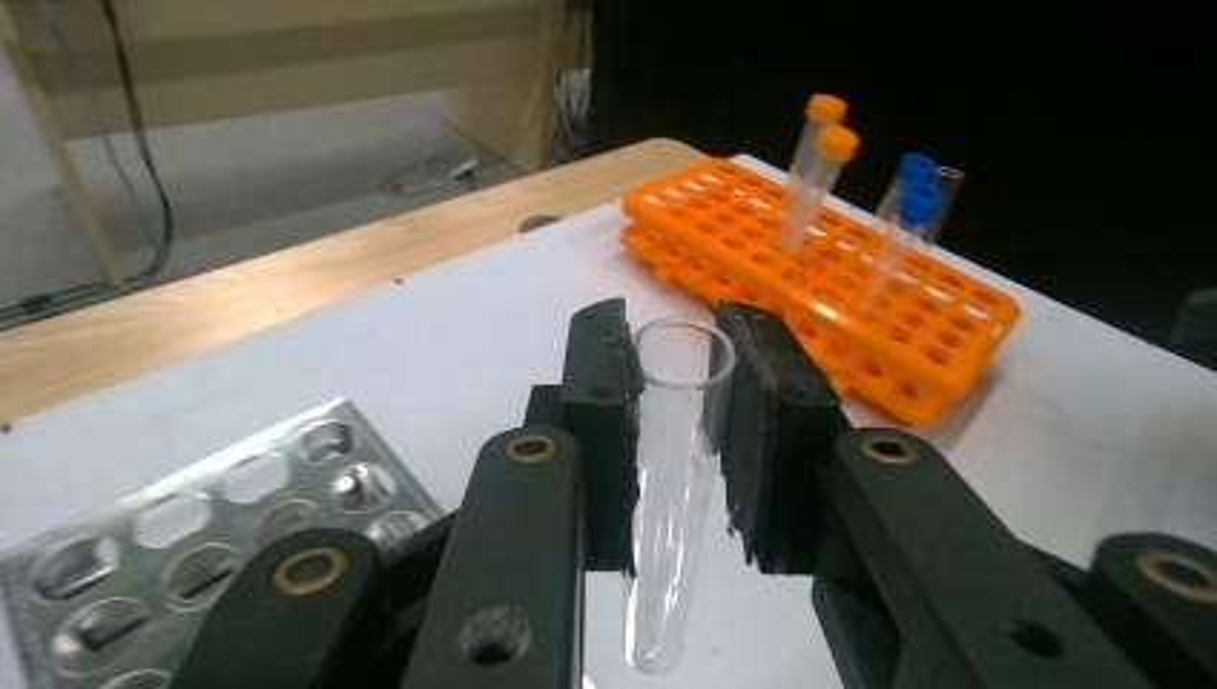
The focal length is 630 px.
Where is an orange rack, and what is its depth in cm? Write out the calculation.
Position in the image: (902, 331)
Endpoints: (626, 195), (980, 372)
Span in pixels = √((980 - 626)² + (372 - 195)²) = 396 px
Actual span ≈ 24.2 cm
Depth = focal length · actual span / span in pixels = 630 · 24.2 / 396 = 38.5 cm
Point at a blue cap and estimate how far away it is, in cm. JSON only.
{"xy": [919, 196], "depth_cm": 30.2}
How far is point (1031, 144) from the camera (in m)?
0.917
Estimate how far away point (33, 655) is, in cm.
15.1
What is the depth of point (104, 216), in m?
1.311
